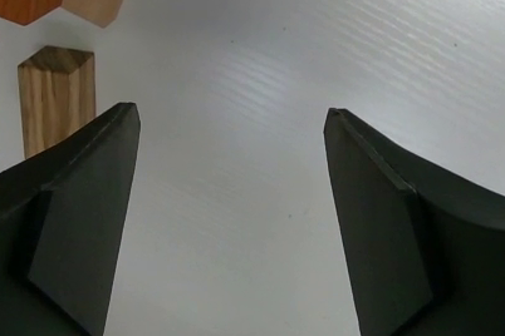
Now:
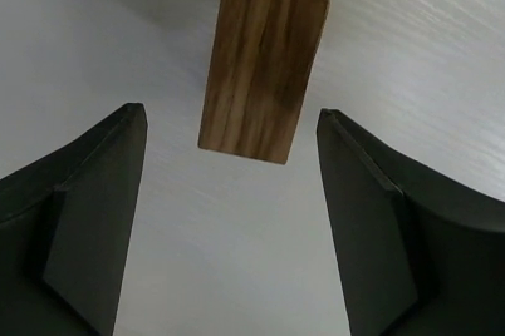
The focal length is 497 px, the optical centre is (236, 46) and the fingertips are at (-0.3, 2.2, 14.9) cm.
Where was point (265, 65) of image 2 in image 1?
[47, 110]
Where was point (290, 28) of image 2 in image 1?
[54, 88]
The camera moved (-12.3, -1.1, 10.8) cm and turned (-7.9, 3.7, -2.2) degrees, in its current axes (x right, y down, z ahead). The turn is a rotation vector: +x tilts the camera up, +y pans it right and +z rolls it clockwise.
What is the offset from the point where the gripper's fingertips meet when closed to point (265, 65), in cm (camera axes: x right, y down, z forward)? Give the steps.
In image 1: (47, 110)
Lens distortion: small
With the camera's turn undone = (47, 110) rotated by (7.9, -3.7, 2.2) degrees = (10, 34)
Disparity in x = 10 - 265 = -255 px
Pixels from centre = 10 - 236 = -226 px
Depth = (focal length * move right - pixels from centre * move ahead) / disparity = (497 * (-12.3) - (-226) * 10.8) / (-255) = (-6113.1 - (-2440.8)) / (-255) = -3672.3 / (-255) = 14.4 cm
Right of the camera = (x - centre x) * depth / focal length = (265 - 236) * 14.4 / 497 = 0.8 cm
Down from the camera = (y - centre y) * depth / focal length = (65 - 46) * 14.4 / 497 = 0.6 cm
From the fingertips = (right, down, depth) - fingertips = (0.8, 0.6, 14.4) - (-0.3, 2.2, 14.9) = (1.1, -1.6, -0.5) cm
If I closed now, would that point be between the fingertips? maybe
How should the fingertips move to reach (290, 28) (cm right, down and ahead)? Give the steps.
In image 1: (54, 88)
Lens distortion: small
With the camera's turn undone = (54, 88) rotated by (7.9, -3.7, 2.2) degrees = (17, 12)
Disparity in x = 17 - 290 = -273 px
Pixels from centre = 17 - 236 = -219 px
Depth = (focal length * move right - pixels from centre * move ahead) / disparity = (497 * (-12.3) - (-219) * 10.8) / (-273) = (-6113.1 - (-2365.2)) / (-273) = -3747.9 / (-273) = 13.7 cm
Right of the camera = (x - centre x) * depth / focal length = (290 - 236) * 13.7 / 497 = 1.5 cm
Down from the camera = (y - centre y) * depth / focal length = (28 - 46) * 13.7 / 497 = -0.5 cm
From the fingertips = (right, down, depth) - fingertips = (1.5, -0.5, 13.7) - (-0.3, 2.2, 14.9) = (1.8, -2.7, -1.2) cm
If I closed now, would that point be between the fingertips? no
